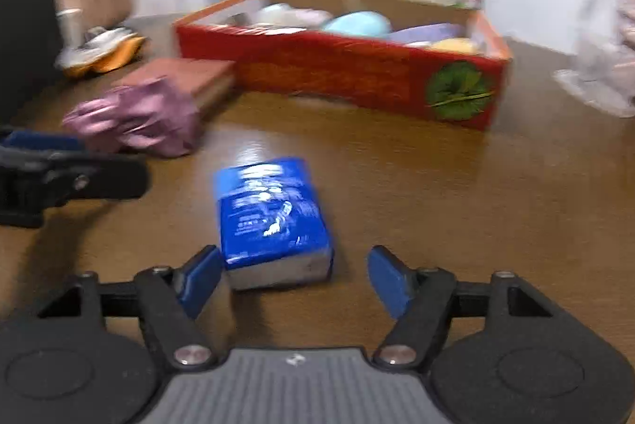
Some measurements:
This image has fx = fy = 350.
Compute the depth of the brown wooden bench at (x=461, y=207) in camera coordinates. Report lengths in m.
0.215 meters
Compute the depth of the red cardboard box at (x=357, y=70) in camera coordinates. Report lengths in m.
0.294 meters
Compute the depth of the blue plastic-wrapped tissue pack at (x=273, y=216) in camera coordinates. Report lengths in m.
0.171 meters
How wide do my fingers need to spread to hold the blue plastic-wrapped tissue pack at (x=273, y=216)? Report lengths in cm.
5.3 centimeters
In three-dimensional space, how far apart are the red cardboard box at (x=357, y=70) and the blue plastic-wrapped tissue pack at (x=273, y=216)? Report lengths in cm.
17.6 centimeters
